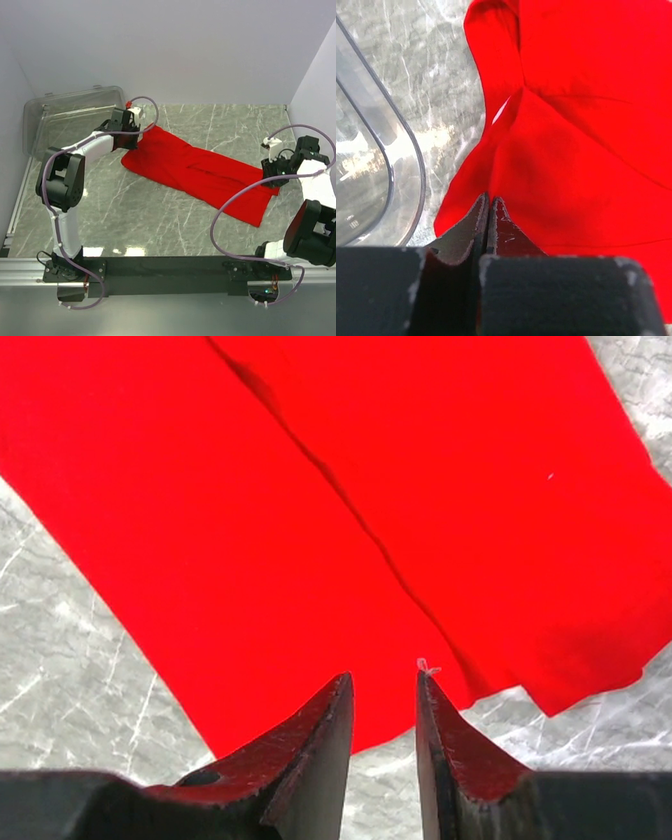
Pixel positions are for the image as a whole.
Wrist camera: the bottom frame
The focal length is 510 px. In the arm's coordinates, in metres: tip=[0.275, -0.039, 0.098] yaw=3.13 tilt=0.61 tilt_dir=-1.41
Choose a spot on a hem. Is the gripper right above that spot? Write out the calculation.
Hem: pixel (300, 486)
Where the gripper would land: (413, 613)
Error right in the image ≈ -0.050 m
Error up in the image ≈ 0.056 m
Image right, in the arm's axes = (cos(yaw), sin(yaw)) = (cos(3.13), sin(3.13)) = (-1.000, 0.012)
Image up, in the arm's axes = (-sin(yaw), cos(yaw)) = (-0.012, -1.000)
Move = error right × image right + error up × image up = -0.050 × (-1.000, 0.012) + 0.056 × (-0.012, -1.000) = (0.049, -0.057) m
New position = tip + move = (0.275, -0.039) + (0.049, -0.057) = (0.324, -0.096) m
Length of the move = √(0.049² + (-0.057)²) = 0.075 m
Lined up (within 0.02 m)? 0.075 ≥ 0.02, so no
